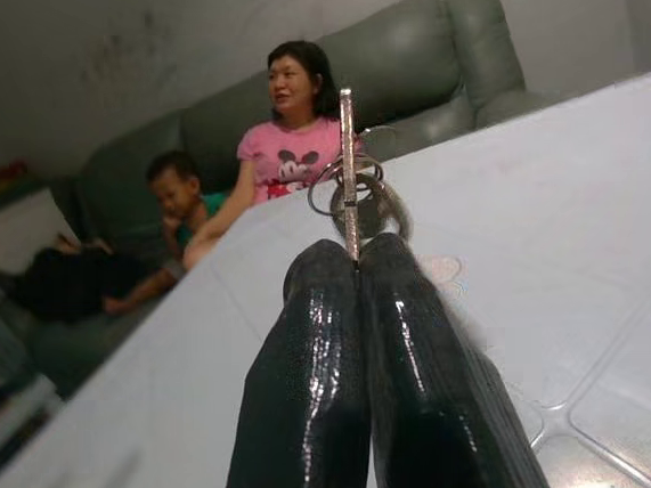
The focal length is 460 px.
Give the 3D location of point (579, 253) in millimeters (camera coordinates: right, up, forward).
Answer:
(187, -7, 338)

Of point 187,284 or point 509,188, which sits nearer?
point 509,188

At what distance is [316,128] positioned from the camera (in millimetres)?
1389

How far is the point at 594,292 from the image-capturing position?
299 mm

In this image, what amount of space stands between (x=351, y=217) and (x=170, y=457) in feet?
0.964

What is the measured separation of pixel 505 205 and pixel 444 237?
0.229ft

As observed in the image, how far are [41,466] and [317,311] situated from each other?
0.431 metres

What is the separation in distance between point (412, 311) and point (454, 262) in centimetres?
34.1

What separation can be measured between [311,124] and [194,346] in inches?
41.48

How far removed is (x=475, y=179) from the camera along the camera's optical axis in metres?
0.533

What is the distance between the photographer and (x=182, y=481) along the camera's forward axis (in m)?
0.304

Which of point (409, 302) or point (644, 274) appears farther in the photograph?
point (644, 274)

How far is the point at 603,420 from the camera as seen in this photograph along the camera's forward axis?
0.224m

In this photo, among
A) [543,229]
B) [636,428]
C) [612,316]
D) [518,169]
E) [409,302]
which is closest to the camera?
[409,302]

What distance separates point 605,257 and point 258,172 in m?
1.160

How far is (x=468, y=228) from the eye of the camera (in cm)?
43.6

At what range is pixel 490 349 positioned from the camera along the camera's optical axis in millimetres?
294

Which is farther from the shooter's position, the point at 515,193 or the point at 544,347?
the point at 515,193

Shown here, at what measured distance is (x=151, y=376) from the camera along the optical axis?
443mm

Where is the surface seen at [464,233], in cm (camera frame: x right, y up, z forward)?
(13.1, 1.0, 43.3)

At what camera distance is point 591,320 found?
280 mm

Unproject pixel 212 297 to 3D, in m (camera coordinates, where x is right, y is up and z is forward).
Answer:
(-0.136, -0.064, 0.554)

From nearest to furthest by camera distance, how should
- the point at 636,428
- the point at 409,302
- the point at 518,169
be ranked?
1. the point at 409,302
2. the point at 636,428
3. the point at 518,169
